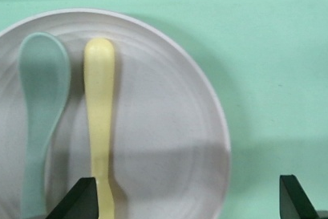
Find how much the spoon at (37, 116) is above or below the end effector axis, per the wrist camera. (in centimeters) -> 2.0 cm up
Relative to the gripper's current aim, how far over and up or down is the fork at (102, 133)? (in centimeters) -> 6.5 cm to the left; 0.8 cm up
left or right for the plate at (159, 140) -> left
